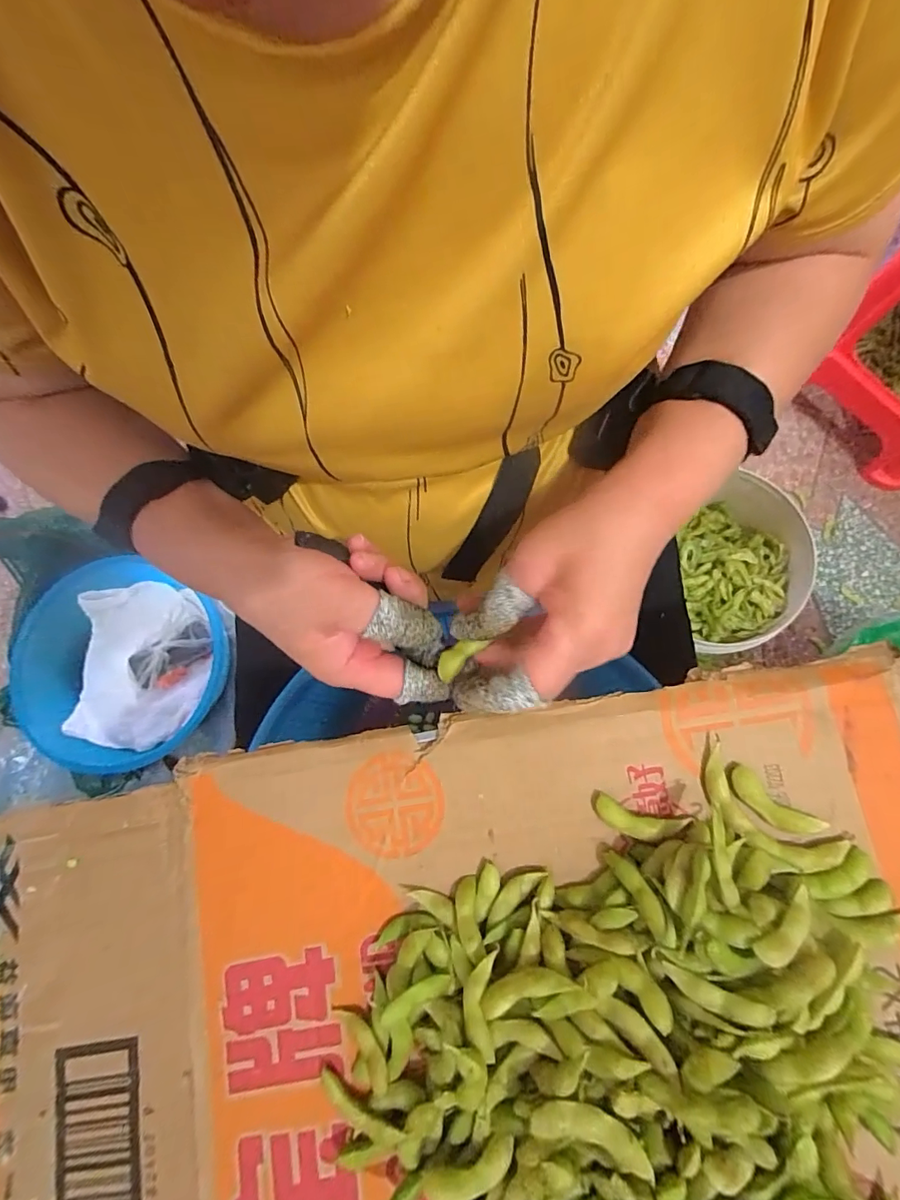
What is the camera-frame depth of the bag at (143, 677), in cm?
98.9
